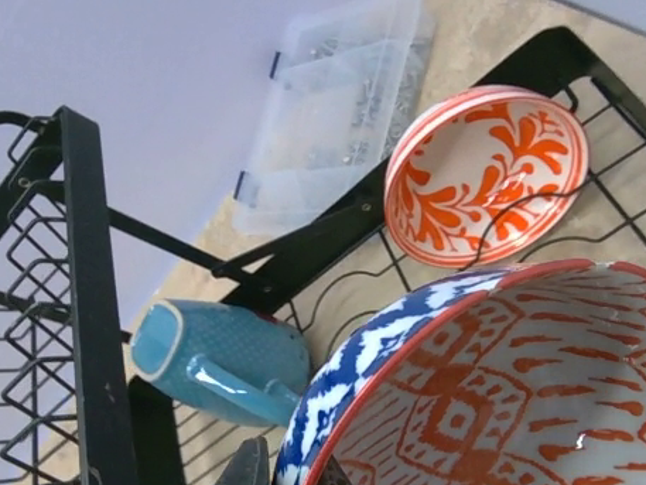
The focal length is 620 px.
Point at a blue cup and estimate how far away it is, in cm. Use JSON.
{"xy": [219, 357], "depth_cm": 38.2}
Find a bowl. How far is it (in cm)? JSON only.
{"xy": [511, 407], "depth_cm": 17.2}
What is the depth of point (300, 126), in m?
0.51
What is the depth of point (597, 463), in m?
0.17
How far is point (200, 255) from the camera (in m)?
0.40
